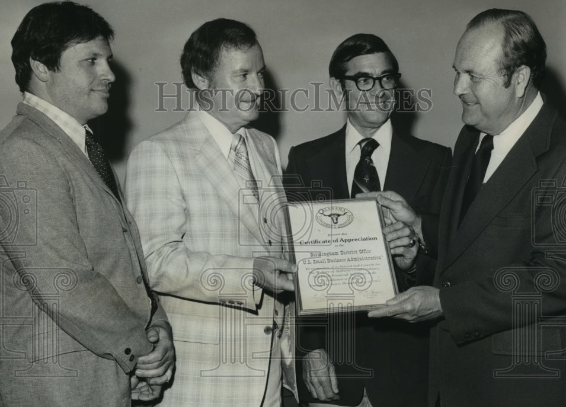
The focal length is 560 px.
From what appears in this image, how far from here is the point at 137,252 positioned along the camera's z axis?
2.06 metres

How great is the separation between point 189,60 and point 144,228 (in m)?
0.75

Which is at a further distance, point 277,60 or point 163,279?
point 277,60

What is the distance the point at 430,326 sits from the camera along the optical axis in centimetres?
245

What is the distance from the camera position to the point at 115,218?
1946mm

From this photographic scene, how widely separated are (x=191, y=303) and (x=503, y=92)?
146 cm

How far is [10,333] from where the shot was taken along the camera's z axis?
1861mm

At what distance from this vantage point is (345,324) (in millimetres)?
2427

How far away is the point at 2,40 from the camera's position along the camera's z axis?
2.64 m

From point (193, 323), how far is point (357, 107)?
1175 millimetres

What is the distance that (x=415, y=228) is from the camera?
240 centimetres

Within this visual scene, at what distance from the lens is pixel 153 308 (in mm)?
2112

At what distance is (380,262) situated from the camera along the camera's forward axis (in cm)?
219

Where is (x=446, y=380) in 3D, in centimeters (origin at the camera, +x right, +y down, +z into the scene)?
(65, 70, 223)

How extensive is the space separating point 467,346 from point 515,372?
19 cm

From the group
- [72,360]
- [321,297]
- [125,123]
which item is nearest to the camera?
[72,360]

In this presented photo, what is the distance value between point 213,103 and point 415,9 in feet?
4.86

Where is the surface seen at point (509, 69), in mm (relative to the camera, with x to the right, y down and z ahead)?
(869, -514, 2149)

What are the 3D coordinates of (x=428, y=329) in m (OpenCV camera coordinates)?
(0.64, 0.55, 2.47)

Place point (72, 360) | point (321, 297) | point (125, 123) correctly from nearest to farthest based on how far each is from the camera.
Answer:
point (72, 360) → point (321, 297) → point (125, 123)

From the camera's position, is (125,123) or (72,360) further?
(125,123)

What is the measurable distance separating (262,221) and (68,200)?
78 centimetres

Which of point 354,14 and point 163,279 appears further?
point 354,14
